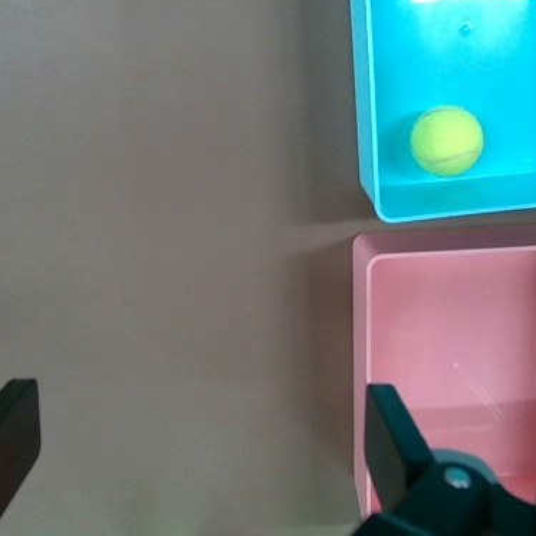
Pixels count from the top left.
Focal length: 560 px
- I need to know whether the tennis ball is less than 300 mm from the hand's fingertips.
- No
